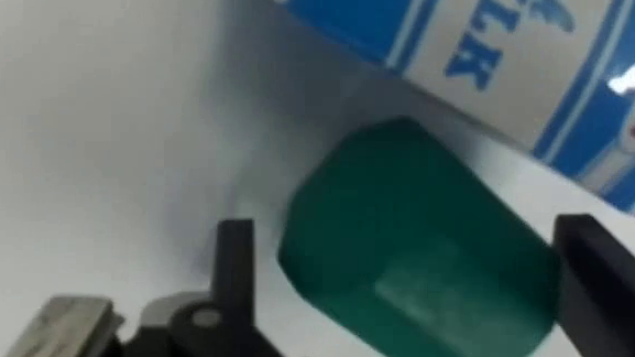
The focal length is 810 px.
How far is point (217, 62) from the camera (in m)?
0.15
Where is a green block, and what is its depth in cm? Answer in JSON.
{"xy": [417, 258], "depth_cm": 14.5}
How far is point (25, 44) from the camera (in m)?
0.14
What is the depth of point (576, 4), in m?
0.11
